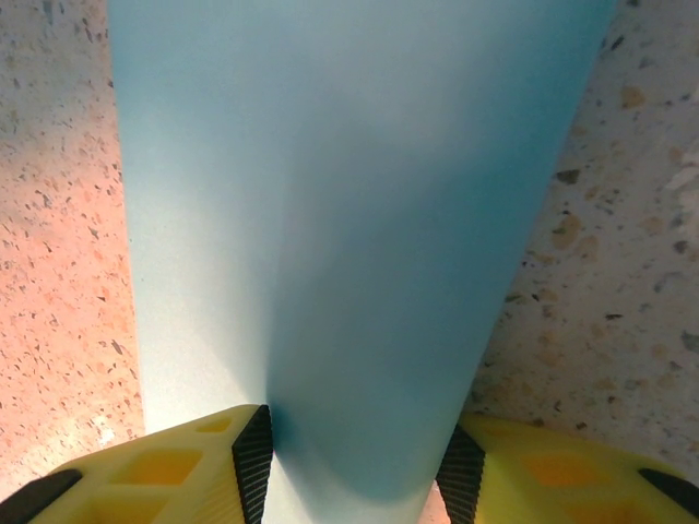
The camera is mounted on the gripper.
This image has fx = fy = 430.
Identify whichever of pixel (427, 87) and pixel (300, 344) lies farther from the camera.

Pixel (300, 344)

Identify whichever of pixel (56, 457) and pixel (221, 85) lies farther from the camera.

Pixel (56, 457)

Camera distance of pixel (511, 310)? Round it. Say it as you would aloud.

Seven centimetres

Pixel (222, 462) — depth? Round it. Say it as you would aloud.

Seven centimetres

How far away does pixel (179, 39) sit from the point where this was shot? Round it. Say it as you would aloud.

Eight centimetres

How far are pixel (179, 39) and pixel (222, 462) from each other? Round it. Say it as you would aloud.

Seven centimetres

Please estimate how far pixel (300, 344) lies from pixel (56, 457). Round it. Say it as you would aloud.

Fifteen centimetres

